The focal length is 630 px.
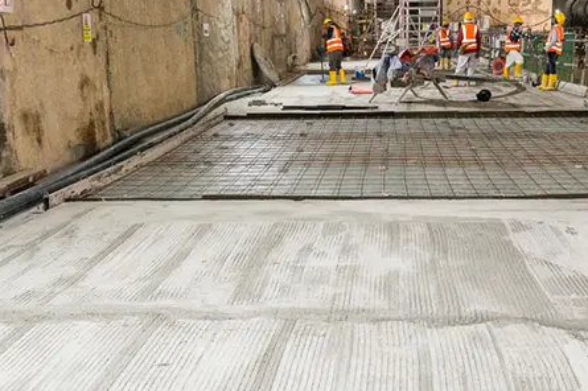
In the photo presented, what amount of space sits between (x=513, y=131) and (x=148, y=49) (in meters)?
4.04

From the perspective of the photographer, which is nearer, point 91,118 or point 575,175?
point 575,175

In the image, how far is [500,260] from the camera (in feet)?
9.56

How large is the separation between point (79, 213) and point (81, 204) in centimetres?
23

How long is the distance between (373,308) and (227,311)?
0.59 m

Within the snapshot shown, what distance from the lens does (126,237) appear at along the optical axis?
11.7ft

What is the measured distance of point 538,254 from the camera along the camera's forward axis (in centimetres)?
296

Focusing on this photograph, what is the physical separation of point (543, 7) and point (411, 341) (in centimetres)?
4123

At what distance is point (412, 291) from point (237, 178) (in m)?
2.45

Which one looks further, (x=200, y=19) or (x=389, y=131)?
(x=200, y=19)

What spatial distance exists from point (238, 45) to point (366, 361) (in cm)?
902

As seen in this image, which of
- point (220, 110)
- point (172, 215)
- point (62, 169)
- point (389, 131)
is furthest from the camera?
point (220, 110)

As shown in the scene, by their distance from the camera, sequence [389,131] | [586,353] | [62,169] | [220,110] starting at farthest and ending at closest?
[220,110]
[389,131]
[62,169]
[586,353]

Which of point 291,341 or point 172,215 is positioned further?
point 172,215

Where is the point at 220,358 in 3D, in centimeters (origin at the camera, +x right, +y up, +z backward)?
(-24, -57, -223)

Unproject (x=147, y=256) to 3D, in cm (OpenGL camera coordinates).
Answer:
(-70, -31, -324)

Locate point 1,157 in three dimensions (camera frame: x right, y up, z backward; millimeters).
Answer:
(-1937, 251, -4580)

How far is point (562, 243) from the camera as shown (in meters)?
3.08

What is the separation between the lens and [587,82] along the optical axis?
13.0 meters

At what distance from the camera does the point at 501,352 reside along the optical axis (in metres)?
2.10

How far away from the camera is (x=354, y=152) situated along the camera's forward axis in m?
5.69

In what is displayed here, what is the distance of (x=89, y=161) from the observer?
5.34 metres

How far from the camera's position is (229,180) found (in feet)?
15.8
